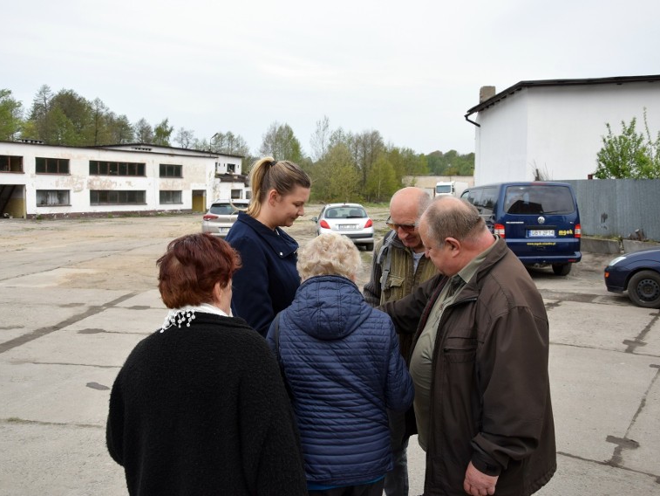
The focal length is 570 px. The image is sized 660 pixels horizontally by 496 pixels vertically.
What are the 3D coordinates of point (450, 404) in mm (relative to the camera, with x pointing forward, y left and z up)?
(2214, -465, -606)

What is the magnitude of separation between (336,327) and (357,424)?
0.41 m

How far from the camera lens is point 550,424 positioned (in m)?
2.33

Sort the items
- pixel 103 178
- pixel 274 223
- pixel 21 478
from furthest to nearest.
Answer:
1. pixel 103 178
2. pixel 21 478
3. pixel 274 223

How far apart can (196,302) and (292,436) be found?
1.66 ft

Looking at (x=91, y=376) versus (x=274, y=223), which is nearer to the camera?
(x=274, y=223)

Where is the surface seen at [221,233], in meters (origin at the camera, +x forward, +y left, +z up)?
(22.53, 4.27, 0.57)

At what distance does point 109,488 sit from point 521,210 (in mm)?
10300

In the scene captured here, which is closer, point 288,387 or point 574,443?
point 288,387

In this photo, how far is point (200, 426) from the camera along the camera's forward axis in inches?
66.1

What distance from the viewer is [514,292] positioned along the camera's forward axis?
6.98 feet

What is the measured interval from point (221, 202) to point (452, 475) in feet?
72.2

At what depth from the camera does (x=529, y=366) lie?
2068 mm

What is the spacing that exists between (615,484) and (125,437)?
11.3ft

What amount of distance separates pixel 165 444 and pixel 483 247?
142 cm

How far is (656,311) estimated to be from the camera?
9506 millimetres

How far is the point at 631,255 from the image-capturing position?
1008 cm

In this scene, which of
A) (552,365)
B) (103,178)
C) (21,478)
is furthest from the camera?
(103,178)

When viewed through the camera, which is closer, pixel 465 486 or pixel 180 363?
pixel 180 363

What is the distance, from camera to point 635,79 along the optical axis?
935 inches

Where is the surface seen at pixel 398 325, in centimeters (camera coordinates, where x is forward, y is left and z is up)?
(299, -36, -40)

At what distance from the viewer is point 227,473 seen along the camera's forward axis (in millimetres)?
1687

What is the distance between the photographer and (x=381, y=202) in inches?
3085
